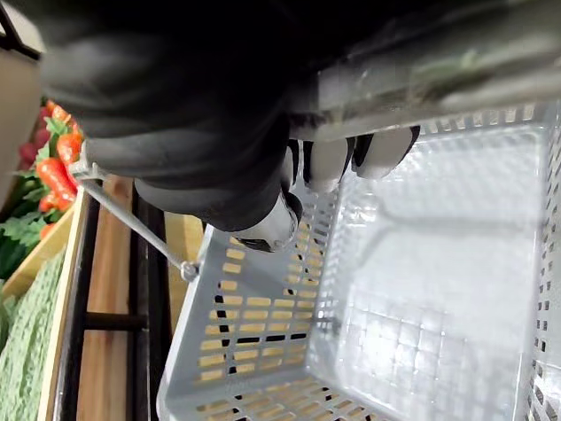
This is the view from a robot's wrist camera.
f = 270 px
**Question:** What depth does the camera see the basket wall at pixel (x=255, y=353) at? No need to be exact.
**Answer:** 287mm.

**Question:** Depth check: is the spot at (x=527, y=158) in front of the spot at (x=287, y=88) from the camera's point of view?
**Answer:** No.

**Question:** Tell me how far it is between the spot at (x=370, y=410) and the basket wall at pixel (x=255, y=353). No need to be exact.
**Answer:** 130mm.

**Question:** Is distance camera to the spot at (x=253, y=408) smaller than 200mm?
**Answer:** No.

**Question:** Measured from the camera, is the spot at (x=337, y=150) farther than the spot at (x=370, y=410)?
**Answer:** No.

